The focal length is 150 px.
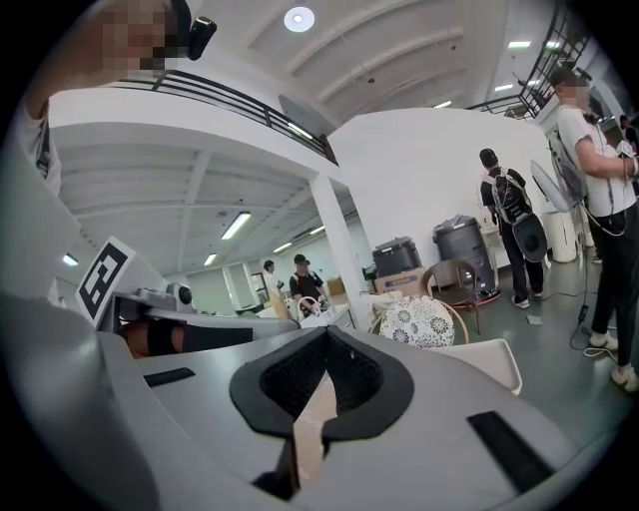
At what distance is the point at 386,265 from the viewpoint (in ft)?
6.048

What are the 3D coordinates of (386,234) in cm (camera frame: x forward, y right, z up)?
(244.9, 106.8, 34.3)

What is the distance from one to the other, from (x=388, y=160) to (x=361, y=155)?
52.8 cm

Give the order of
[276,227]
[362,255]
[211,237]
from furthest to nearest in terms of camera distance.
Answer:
[362,255] > [276,227] > [211,237]

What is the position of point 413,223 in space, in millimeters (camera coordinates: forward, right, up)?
(2169, 1424, 495)

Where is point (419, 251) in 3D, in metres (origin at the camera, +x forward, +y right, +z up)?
(2.164, 1.519, 0.050)

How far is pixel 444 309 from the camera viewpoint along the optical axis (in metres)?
0.604

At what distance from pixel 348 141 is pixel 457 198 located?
2218 millimetres

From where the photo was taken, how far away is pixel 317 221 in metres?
4.648

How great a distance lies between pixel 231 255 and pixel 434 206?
18.022 ft

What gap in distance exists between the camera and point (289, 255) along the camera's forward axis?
5.281 m

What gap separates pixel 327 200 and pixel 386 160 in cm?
136.8

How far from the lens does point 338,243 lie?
1993 millimetres

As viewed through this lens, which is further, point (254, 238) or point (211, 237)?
point (254, 238)

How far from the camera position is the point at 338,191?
2.795 meters

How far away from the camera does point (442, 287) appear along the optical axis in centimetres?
137.9

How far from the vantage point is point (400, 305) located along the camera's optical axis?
794 millimetres

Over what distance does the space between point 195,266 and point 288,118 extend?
5063 mm

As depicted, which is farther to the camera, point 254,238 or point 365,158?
point 254,238

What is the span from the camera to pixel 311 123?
3.575 m

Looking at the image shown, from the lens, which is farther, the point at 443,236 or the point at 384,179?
the point at 384,179

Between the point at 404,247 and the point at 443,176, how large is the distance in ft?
4.569

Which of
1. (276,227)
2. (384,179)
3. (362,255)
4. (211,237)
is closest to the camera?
(384,179)
